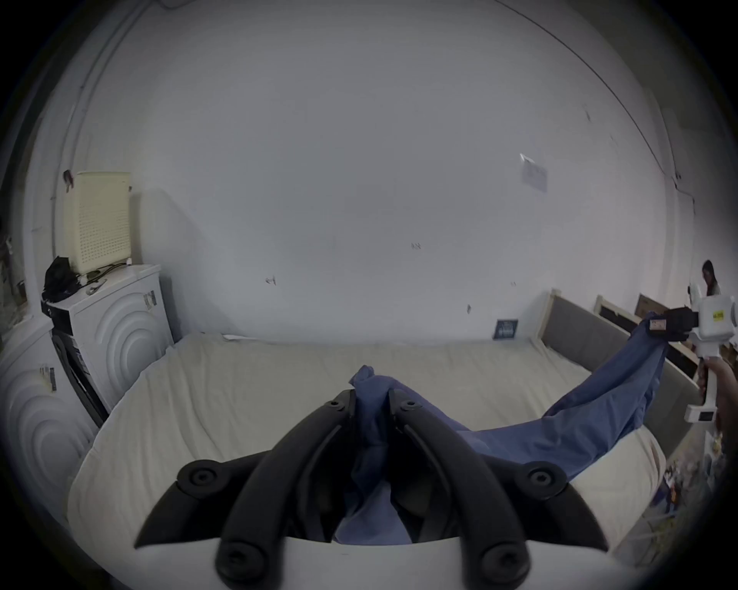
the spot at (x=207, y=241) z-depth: 84 cm
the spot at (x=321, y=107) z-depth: 70 cm
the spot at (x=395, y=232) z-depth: 92 cm
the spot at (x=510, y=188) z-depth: 88 cm
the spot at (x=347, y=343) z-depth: 105 cm
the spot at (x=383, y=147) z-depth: 79 cm
